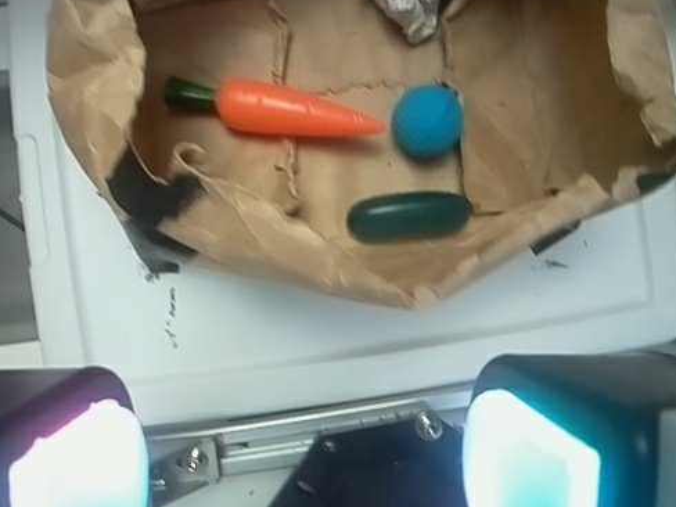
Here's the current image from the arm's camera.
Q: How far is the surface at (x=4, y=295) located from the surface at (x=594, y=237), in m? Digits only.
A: 0.396
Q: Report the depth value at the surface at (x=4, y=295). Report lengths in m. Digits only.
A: 0.295
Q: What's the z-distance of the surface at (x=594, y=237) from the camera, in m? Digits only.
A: 0.292
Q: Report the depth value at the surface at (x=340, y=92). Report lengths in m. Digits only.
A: 0.275
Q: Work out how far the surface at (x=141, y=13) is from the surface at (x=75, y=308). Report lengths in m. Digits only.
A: 0.187
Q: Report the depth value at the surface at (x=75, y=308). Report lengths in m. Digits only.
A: 0.266
